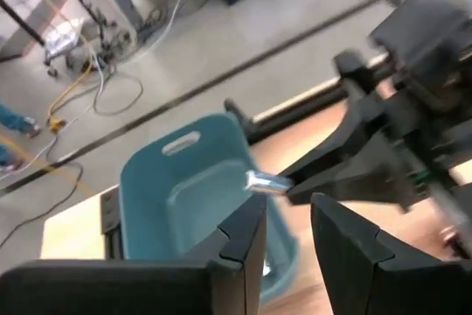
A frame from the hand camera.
required lateral move for the blue bin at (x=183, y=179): left
fingertips to the blue bin along approach axis: 25.0 cm
